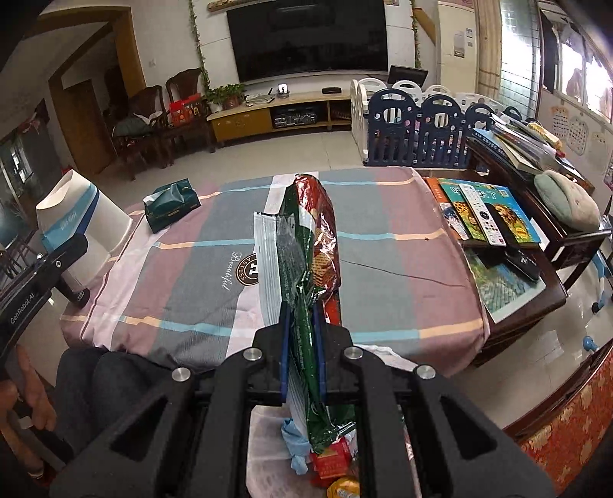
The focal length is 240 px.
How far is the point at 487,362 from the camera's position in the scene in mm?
584

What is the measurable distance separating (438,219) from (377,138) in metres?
1.252

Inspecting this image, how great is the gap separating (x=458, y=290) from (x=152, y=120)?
292.8cm

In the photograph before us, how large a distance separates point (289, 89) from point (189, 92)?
121.9 centimetres

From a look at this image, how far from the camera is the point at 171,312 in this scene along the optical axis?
1.219ft

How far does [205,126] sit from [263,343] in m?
2.576

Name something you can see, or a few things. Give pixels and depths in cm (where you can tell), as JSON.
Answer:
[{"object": "white bag", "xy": [268, 439], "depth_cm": 23.8}, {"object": "dark side table", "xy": [551, 295]}, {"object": "cup", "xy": [76, 221]}]

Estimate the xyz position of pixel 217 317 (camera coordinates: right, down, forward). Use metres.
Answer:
(-0.142, 0.113, 0.359)

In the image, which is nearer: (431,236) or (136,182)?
(431,236)

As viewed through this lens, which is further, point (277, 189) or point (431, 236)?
point (277, 189)

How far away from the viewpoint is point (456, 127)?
1282mm

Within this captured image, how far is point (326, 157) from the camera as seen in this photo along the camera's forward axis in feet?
5.980

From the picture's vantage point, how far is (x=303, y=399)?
4.01 inches

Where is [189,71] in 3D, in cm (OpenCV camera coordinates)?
(-133.4, -206.5, 191.3)

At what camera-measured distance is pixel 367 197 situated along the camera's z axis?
1.780ft

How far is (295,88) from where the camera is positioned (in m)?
2.198

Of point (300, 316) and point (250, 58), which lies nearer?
point (300, 316)

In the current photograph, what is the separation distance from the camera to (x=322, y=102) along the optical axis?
6.648ft
